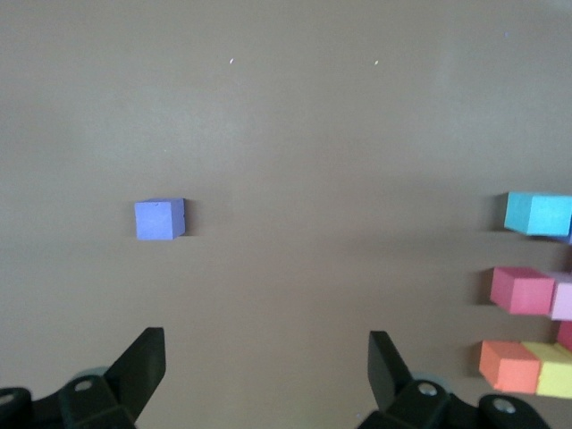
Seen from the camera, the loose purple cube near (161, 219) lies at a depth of 54.0 centimeters.
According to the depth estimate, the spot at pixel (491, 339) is 61.2 centimeters from the camera.
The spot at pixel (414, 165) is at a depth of 56.4 centimeters.
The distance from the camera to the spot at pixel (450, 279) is 59.5 centimeters.
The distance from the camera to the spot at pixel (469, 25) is 52.3 centimeters.
